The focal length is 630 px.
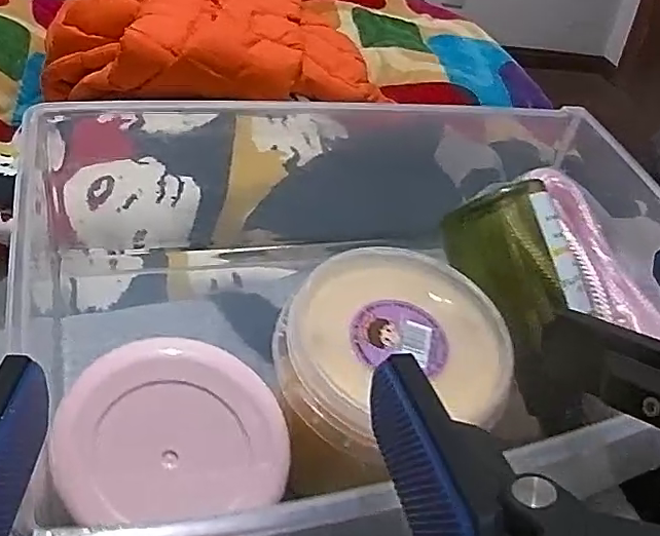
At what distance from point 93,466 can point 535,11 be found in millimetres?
2406

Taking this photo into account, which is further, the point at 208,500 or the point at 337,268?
the point at 337,268

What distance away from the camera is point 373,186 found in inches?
10.84

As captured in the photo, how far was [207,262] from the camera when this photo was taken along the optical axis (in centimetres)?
26.6

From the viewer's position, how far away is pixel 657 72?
215.6 centimetres

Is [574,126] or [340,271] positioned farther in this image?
[574,126]

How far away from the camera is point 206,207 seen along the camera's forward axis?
25.3 cm

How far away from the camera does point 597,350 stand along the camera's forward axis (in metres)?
0.147

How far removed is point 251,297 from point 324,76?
10.49 inches

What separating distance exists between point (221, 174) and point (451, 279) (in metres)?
0.103

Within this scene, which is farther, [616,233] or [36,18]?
[36,18]

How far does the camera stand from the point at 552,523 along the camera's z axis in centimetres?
7.4

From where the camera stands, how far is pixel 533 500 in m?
0.078

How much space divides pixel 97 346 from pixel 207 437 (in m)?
0.094

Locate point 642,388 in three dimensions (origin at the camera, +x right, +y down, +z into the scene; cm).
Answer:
(7.1, 2.8, 12.8)

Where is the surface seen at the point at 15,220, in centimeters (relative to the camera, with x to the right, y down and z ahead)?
(-8.7, -1.2, 16.1)

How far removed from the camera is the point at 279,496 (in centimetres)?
14.5
